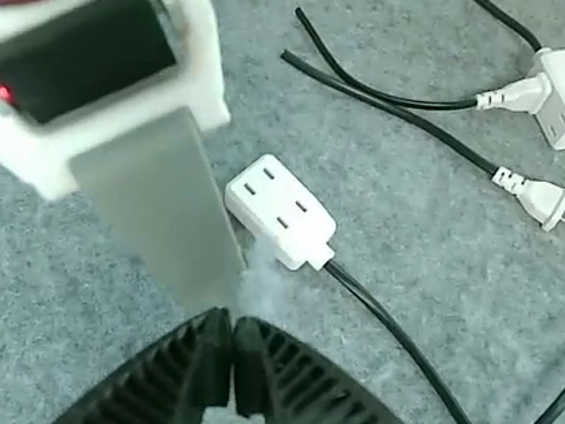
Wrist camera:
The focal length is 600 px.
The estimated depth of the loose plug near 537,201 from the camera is 30.7 centimeters.
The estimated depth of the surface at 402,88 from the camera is 34.0 centimeters.
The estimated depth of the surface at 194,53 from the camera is 10.7 centimeters.
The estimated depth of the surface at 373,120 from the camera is 32.7 centimeters.
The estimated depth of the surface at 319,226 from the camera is 27.3 centimeters.
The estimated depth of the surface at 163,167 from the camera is 11.2 centimeters.
